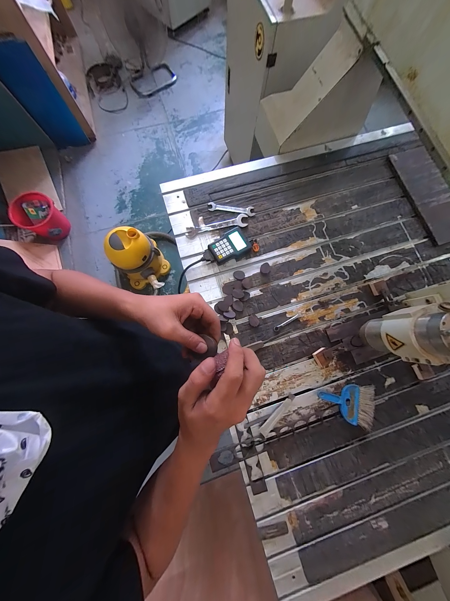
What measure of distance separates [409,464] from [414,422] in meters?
0.13

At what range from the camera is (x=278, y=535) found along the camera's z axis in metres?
0.58

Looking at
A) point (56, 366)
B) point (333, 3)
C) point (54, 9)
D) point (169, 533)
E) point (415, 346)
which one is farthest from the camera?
point (54, 9)

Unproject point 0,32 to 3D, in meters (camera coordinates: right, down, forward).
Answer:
(-1.335, -1.587, 1.121)

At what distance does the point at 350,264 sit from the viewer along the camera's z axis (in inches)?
29.77

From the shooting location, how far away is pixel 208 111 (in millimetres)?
1855

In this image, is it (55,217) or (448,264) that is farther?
(55,217)

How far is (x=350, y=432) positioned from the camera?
634 millimetres

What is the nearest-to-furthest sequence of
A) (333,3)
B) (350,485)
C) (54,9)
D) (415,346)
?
(415,346)
(350,485)
(333,3)
(54,9)

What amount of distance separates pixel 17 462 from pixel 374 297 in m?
0.95

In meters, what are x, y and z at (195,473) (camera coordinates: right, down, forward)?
(-0.039, 0.231, 0.253)

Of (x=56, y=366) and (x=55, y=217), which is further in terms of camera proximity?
(x=55, y=217)

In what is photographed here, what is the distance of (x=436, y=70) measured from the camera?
0.45 meters

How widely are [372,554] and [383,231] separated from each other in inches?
43.47

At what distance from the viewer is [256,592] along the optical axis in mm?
747

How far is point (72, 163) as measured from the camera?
65.86 inches

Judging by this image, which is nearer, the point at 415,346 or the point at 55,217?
the point at 415,346

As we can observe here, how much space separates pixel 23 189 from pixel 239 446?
2.38m

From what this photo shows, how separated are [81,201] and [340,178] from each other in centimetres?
194.0

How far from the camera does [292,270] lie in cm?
74.6

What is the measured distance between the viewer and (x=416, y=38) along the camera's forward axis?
0.46 m

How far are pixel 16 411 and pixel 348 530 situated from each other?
93.6 cm

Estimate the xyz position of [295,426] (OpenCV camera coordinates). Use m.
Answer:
(0.236, 0.423, 0.633)
